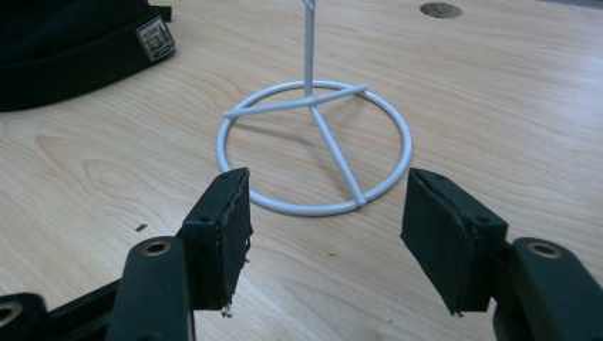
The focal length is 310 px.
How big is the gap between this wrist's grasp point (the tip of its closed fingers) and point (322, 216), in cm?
6.9

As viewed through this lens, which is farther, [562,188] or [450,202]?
[562,188]

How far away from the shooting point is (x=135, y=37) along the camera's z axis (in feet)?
0.903

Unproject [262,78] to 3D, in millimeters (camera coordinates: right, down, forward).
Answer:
(-35, -82, 278)

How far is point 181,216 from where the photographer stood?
181 mm

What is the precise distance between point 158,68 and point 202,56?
44mm

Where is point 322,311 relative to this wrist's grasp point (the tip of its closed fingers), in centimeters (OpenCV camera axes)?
(0.1, 5.9, 3.0)

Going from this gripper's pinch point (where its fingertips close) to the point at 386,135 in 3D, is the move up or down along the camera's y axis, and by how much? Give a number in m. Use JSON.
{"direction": "up", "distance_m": 0.031}

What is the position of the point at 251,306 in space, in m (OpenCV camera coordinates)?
(-0.024, 0.064, 0.145)

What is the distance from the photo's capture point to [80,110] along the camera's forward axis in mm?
255

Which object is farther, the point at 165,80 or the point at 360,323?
the point at 165,80

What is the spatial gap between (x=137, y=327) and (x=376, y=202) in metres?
0.153

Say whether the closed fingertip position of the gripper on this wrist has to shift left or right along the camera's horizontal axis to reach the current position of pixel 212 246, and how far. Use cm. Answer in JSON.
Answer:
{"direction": "left", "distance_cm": 2.9}

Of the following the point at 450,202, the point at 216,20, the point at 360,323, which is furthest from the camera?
the point at 216,20

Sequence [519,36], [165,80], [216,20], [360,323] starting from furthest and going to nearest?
[216,20], [519,36], [165,80], [360,323]

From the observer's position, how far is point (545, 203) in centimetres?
17.9

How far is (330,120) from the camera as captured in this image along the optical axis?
236 mm

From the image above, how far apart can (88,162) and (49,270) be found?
0.260 ft

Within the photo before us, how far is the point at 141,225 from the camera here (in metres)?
0.177

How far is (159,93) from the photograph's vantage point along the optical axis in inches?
10.53

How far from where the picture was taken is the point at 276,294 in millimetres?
149

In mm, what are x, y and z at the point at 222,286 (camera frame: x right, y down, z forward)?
(-18, 27, 72)

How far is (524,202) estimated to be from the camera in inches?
7.10

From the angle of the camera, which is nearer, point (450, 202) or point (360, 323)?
point (450, 202)

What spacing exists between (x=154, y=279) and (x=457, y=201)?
72 mm

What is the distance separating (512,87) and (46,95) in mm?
391

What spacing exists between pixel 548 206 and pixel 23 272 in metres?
0.291
